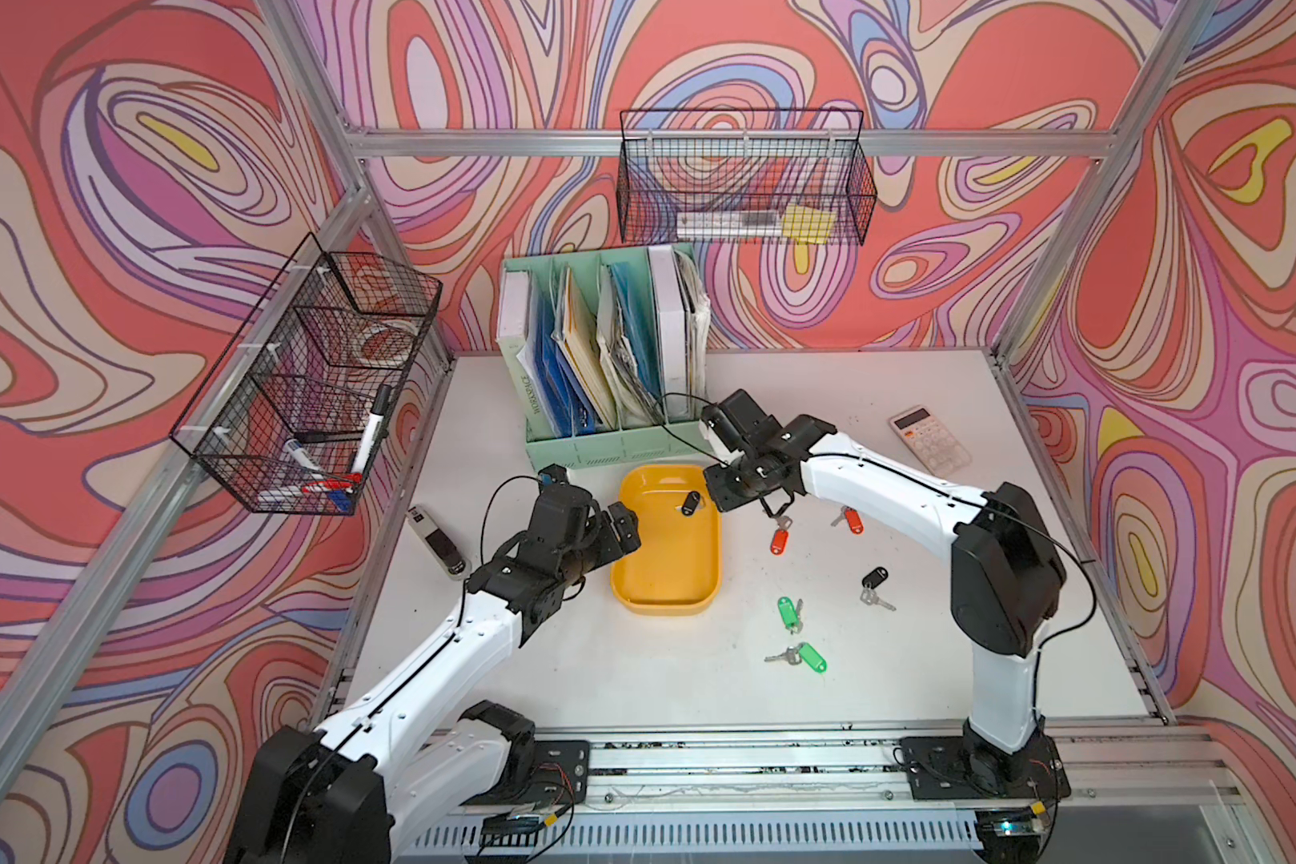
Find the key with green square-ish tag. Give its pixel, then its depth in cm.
(804, 653), 84.8 cm
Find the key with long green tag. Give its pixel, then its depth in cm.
(791, 613), 88.7 cm
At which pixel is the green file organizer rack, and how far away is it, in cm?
(604, 351), 92.6 cm
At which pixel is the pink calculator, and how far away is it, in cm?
(922, 427), 108.8 cm
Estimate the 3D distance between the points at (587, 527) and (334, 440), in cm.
34.5
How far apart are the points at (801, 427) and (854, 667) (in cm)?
39.9
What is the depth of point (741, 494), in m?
0.786
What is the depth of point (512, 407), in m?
0.985
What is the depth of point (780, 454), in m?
0.637
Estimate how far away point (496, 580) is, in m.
0.594
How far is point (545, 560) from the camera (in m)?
0.638
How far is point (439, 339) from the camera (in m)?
1.212
